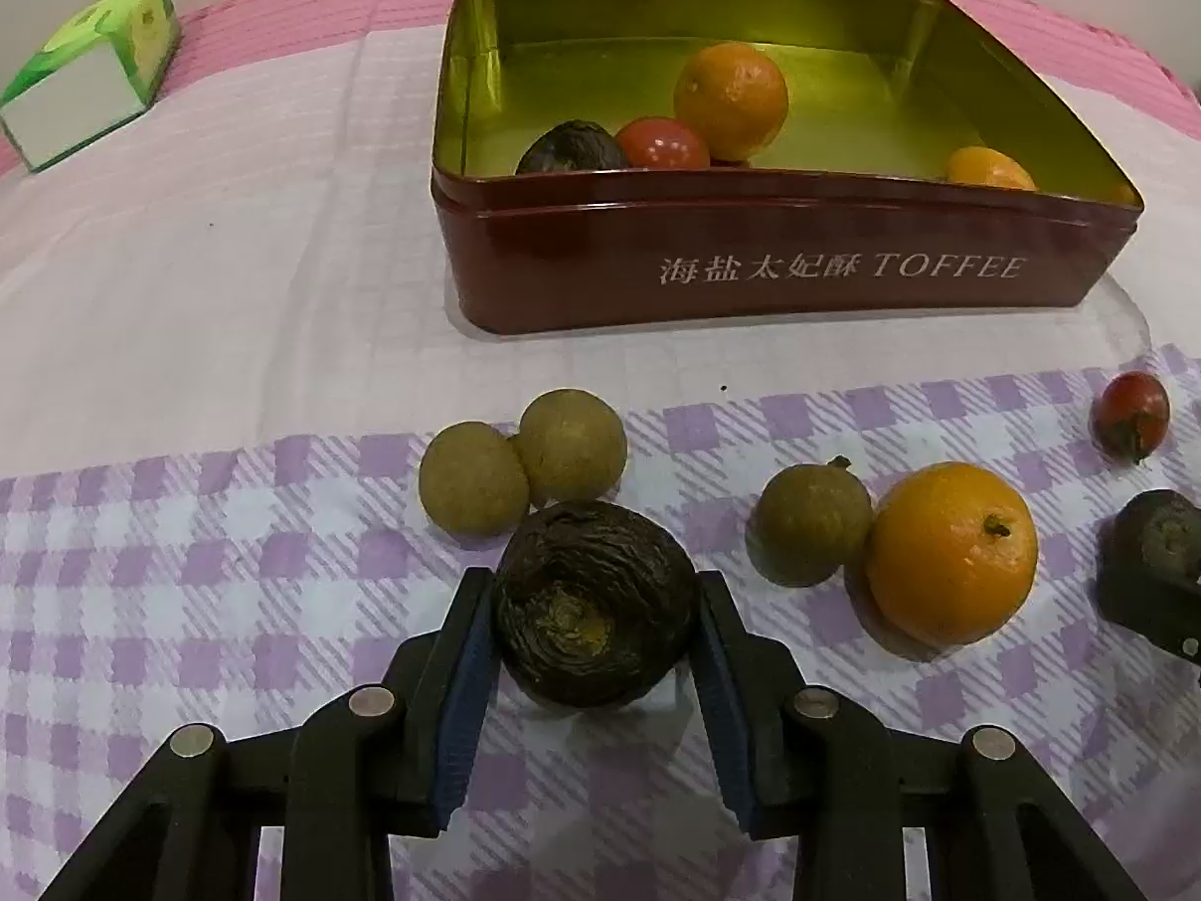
gripper opening for the dark wrinkled fruit near (596,595) (cm): 4
the green tissue box vs the dark wrinkled fruit near (596,595) farther: green tissue box
line length the green tissue box near (137,34) to the dark wrinkled fruit near (596,595) (cm): 39
